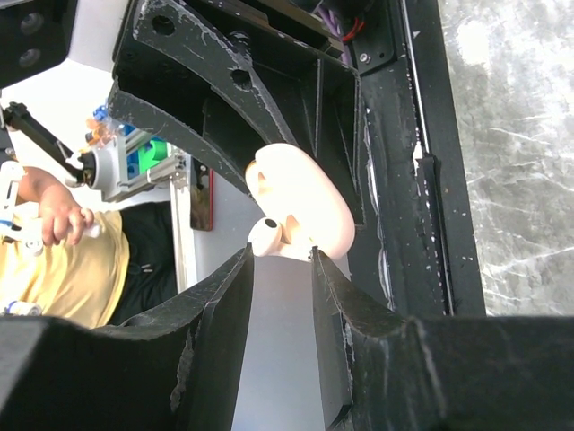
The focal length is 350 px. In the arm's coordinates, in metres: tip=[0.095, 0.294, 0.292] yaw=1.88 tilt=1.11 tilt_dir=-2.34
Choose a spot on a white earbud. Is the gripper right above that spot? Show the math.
White earbud: pixel (265, 235)
Where the gripper would land: (483, 239)
Offset right in the picture ~ -0.004 m
Offset up in the picture ~ 0.010 m
Picture right, in the arm's axes = (cos(yaw), sin(yaw)) = (cos(1.88), sin(1.88)) = (-0.304, 0.953)
Picture up, in the arm's axes = (-sin(yaw), cos(yaw)) = (-0.953, -0.304)
Move = offset right * picture right + offset up * picture up = -0.004 * (-0.304, 0.953) + 0.010 * (-0.953, -0.304) = (-0.008, -0.007) m
New position = tip + move = (0.095, 0.294) + (-0.008, -0.007) = (0.087, 0.287) m
Length of the move = sqrt((-0.008)**2 + (-0.007)**2) = 0.011 m
Lined up (within 0.02 m)? 0.011 < 0.02, so yes
